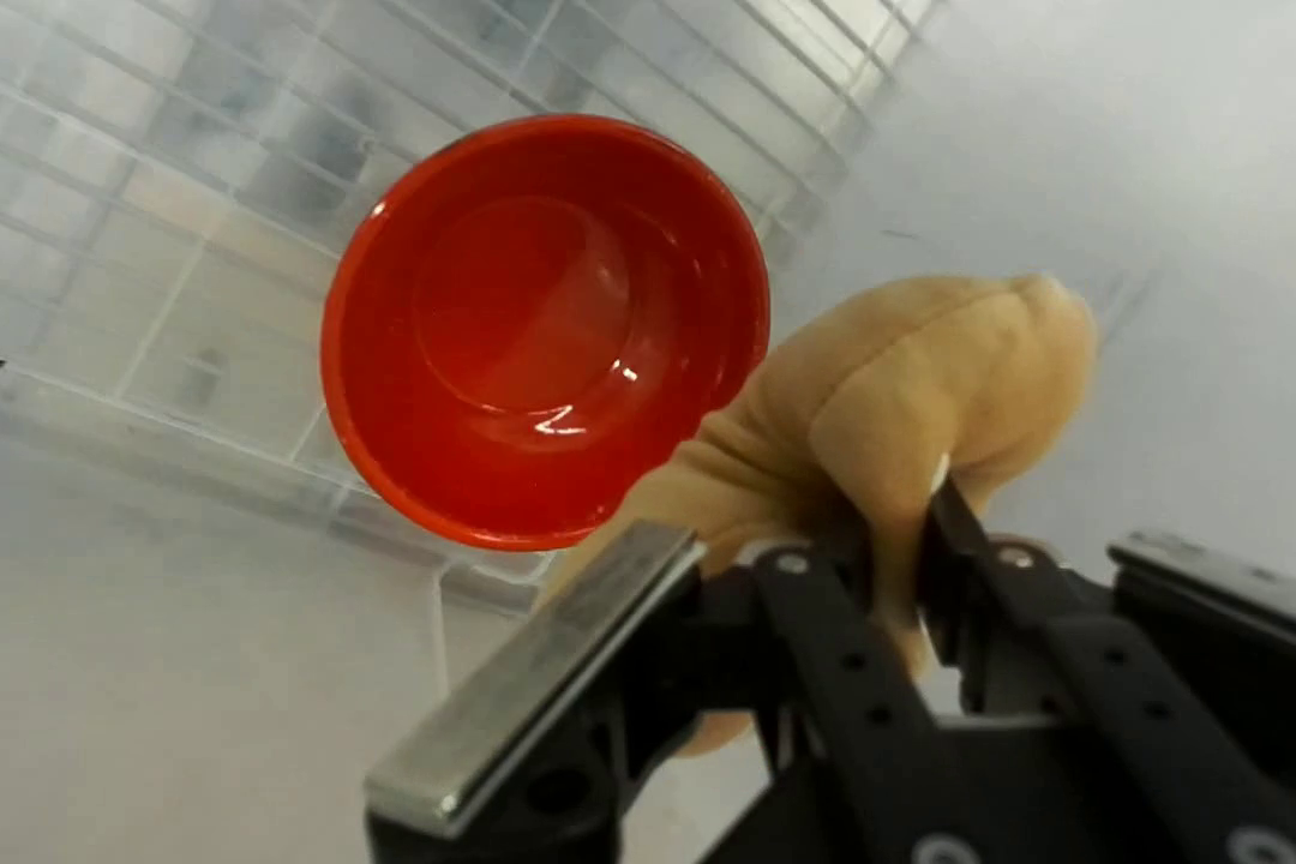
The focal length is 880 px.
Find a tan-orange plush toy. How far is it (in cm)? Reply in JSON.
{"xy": [923, 388], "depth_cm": 15.3}
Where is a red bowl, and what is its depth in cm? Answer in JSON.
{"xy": [550, 316], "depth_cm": 34.1}
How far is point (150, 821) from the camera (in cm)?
21.5
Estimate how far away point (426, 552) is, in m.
0.383
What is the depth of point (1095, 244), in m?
0.467
